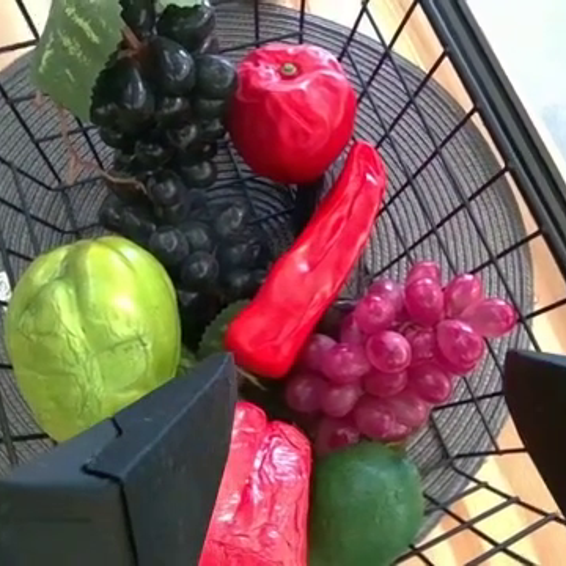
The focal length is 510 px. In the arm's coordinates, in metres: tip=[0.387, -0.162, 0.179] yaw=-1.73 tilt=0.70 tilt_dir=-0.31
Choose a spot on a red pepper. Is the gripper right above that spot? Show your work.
Red pepper: at (272, 327)
Where the gripper would land: (312, 418)
Gap right in the image ≈ -0.019 m
Gap up in the image ≈ 0.036 m
Image right, in the arm's axes = (cos(yaw), sin(yaw)) = (cos(-1.73), sin(-1.73)) = (-0.159, -0.987)
Image up, in the arm's axes = (-sin(yaw), cos(yaw)) = (0.987, -0.159)
Move = gap right * image right + gap up * image up = -0.019 * (-0.159, -0.987) + 0.036 * (0.987, -0.159) = (0.039, 0.013) m
Goal = tip + move = (0.387, -0.162) + (0.039, 0.013) = (0.426, -0.149) m
Distance to move = sqrt(0.039^2 + 0.013^2) = 0.041 m
Lined up (within 0.02 m)? 0.041 >= 0.02, so no
